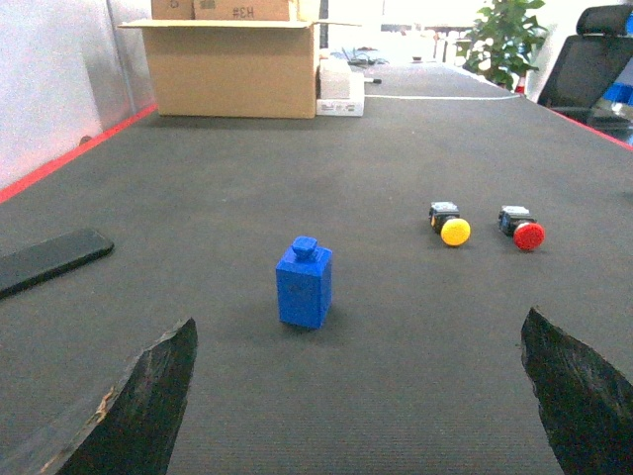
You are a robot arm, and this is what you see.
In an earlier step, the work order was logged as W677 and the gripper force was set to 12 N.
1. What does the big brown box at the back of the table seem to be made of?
Cardboard
2. Any idea how far point 20,435 is from the pale wall panel located at 59,80, in inches?
33.0
3. Which of point 242,310 or the pale wall panel located at 59,80 is the shorter distance from the camera?
point 242,310
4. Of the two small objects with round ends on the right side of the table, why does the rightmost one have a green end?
Its round end is red, not green.
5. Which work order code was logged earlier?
W677
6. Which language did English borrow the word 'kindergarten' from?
German
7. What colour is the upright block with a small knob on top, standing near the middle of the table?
Blue
8. Depth of point 371,383 from the viewer, in inches?
14.2
